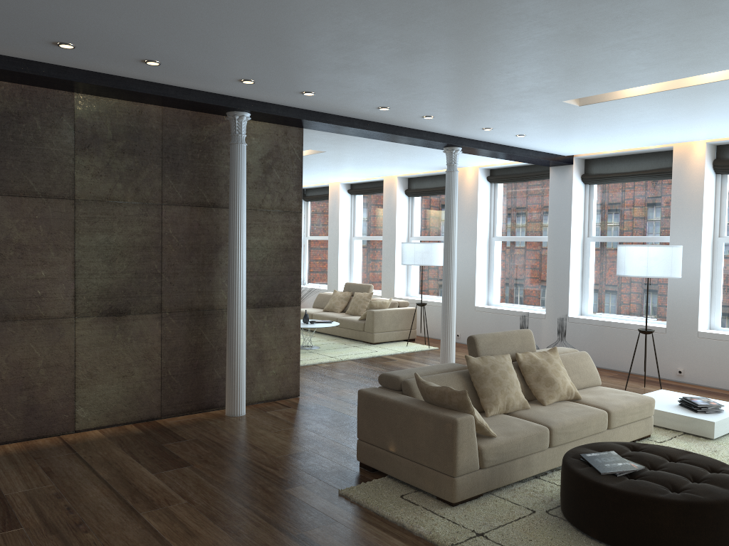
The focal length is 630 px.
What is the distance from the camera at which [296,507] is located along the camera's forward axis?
3.97m

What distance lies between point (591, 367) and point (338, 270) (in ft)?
27.0

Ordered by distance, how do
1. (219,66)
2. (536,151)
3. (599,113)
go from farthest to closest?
(536,151)
(599,113)
(219,66)

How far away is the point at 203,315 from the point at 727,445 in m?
4.82

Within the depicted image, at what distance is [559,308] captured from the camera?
9.36m

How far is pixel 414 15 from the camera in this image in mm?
3662

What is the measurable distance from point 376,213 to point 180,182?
755 cm

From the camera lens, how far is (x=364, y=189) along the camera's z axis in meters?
13.3

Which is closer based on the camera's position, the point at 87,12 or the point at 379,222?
the point at 87,12

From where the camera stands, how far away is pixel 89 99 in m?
5.38

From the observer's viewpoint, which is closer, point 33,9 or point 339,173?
point 33,9

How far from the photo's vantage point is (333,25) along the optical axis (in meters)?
3.84

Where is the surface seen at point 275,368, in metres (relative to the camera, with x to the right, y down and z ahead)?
(-0.94, 1.01, 6.66)

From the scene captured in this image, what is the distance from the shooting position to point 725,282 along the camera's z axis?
789 centimetres

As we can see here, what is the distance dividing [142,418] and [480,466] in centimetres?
326

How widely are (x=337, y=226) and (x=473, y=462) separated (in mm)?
9931

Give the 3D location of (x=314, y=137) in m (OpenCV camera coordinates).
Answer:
(-0.63, -1.69, 7.87)

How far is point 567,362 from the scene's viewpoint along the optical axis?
5.75 metres

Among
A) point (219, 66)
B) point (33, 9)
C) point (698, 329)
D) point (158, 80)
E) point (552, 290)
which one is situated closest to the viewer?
point (33, 9)

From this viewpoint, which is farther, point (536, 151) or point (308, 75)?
point (536, 151)

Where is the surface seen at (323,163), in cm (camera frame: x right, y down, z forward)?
(-67, -180, 1039)

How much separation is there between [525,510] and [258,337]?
3406mm

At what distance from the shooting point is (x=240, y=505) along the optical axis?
13.1ft
